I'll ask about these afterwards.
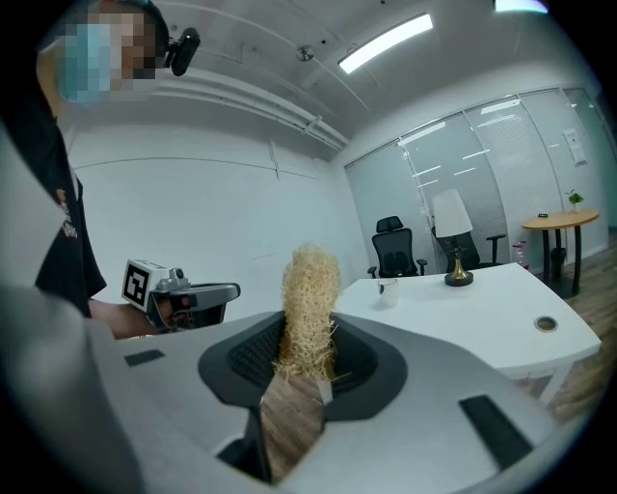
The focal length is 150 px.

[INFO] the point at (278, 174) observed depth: 6.0 feet
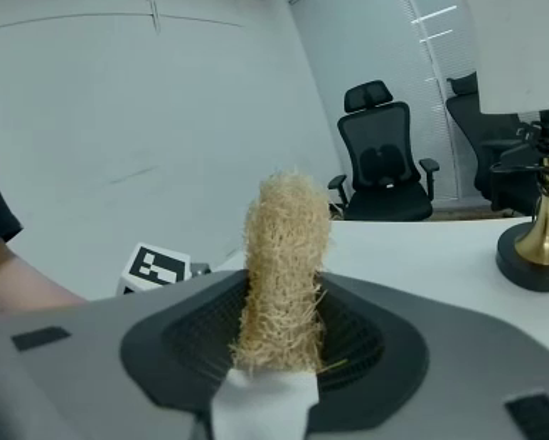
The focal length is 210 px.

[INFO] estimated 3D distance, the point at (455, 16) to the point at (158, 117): 7.5 feet
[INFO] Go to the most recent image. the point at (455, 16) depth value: 2.7 feet
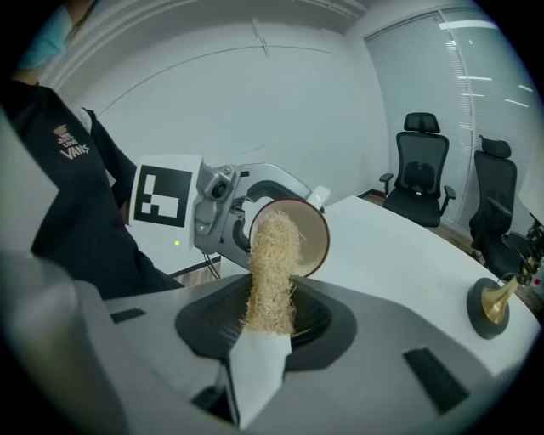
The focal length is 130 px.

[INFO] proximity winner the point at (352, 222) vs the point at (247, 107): the point at (352, 222)
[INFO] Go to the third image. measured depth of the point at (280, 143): 3.9 feet
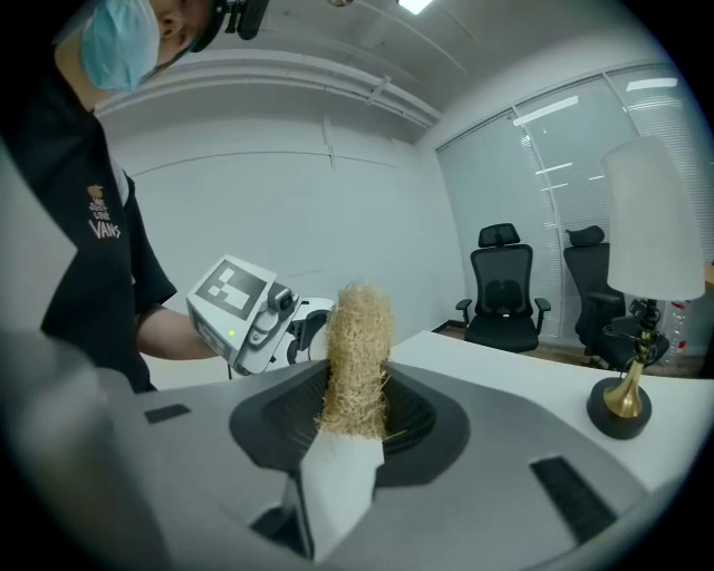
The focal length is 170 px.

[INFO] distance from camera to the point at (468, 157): 4.8 feet
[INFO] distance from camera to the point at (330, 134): 4.6 feet
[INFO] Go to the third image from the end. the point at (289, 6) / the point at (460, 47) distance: 5.6 feet
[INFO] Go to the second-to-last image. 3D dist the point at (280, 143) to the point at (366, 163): 4.4 feet
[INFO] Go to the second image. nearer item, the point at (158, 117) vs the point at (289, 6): the point at (158, 117)
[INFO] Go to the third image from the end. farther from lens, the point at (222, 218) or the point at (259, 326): the point at (222, 218)
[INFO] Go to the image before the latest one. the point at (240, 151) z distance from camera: 3.8 feet
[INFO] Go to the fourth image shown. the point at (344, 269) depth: 4.8 feet
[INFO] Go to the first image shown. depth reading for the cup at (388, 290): 1.6 feet
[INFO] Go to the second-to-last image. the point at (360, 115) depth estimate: 4.1 feet
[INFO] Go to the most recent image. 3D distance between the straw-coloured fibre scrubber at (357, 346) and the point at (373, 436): 0.2 feet
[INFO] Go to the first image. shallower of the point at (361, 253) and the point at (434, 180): the point at (434, 180)
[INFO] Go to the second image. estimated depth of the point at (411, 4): 3.1 feet
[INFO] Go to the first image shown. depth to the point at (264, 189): 5.5 feet
